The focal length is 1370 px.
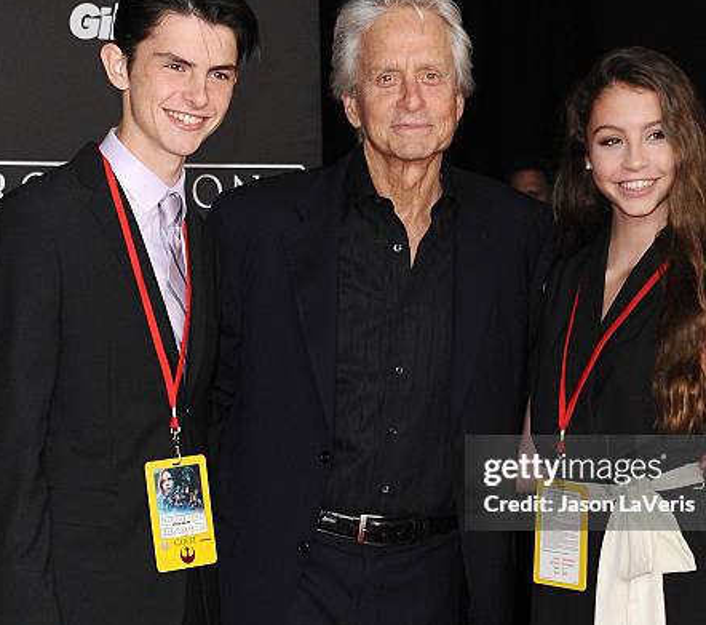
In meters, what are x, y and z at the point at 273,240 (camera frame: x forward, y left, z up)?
(2.51, 0.14, 0.13)

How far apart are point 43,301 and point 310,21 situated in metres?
1.84

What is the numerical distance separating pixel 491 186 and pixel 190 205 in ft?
3.25

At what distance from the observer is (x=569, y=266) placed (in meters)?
2.56

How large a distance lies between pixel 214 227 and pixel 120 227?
419mm

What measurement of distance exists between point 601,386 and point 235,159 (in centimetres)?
154

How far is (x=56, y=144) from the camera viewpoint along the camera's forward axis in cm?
342

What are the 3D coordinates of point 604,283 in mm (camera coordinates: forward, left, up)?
(2470, -454, 52)

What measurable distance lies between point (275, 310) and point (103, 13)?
1318mm

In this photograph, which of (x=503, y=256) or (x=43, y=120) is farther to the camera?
(x=43, y=120)

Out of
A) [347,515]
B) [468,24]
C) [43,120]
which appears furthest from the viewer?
[468,24]

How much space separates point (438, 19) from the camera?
258cm

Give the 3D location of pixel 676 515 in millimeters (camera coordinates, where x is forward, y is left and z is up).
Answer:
(2309, -547, -343)

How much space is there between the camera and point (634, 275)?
2.38m

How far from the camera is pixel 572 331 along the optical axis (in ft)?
8.03

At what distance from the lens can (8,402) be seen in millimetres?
2009

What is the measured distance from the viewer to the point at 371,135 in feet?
8.34

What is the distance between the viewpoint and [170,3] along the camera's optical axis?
2272 mm

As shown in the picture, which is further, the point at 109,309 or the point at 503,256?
the point at 503,256

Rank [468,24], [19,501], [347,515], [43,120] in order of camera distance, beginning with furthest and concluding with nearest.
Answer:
[468,24]
[43,120]
[347,515]
[19,501]

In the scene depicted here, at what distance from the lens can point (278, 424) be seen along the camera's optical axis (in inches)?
95.7

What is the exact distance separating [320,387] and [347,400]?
0.22 ft
